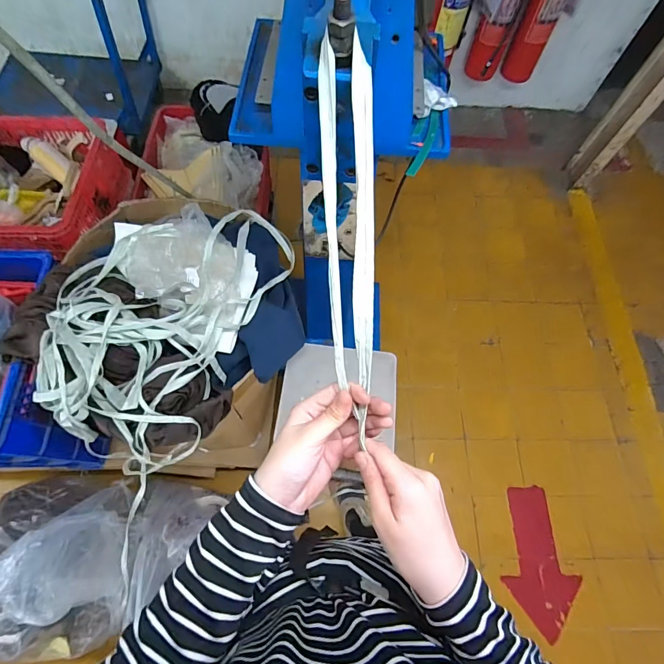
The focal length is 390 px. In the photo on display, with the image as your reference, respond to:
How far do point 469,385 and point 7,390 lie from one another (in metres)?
1.377

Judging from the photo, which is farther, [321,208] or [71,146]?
[71,146]

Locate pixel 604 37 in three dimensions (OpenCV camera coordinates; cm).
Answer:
(117.8, -127.1, 168.2)

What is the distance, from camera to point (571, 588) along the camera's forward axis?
1248 mm

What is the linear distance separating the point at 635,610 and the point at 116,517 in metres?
1.598

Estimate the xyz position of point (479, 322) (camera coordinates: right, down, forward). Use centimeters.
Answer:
(59.6, -4.0, 157.9)

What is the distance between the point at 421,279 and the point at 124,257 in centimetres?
113.8

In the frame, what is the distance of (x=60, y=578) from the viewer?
35.94 inches

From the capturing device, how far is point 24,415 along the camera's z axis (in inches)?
33.28

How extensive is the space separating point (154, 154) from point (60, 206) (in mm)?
401

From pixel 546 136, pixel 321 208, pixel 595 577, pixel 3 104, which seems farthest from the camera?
pixel 546 136

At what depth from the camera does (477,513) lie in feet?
4.321

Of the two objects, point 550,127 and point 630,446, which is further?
point 550,127

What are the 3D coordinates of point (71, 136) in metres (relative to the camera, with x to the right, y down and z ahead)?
(-0.722, -0.541, 1.078)

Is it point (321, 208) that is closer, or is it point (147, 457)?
point (321, 208)

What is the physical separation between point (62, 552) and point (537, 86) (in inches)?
99.93

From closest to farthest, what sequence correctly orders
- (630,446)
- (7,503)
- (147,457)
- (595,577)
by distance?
(147,457)
(7,503)
(595,577)
(630,446)

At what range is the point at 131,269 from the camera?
0.779 meters

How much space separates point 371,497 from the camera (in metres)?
0.322

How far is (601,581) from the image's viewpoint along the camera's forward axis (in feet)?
4.120

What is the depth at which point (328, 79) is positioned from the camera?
321mm

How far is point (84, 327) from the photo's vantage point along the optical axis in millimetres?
740

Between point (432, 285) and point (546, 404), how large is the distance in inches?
25.56
